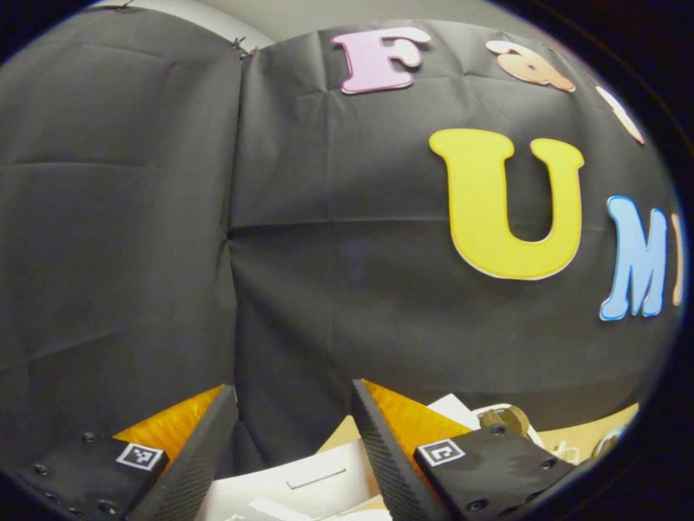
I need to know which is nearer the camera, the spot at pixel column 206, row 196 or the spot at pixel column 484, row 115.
the spot at pixel column 484, row 115
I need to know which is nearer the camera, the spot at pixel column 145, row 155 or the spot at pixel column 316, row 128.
the spot at pixel column 145, row 155
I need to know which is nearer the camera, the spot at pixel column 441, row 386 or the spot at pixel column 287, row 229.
the spot at pixel column 441, row 386
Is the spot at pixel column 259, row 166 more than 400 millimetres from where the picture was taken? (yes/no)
yes
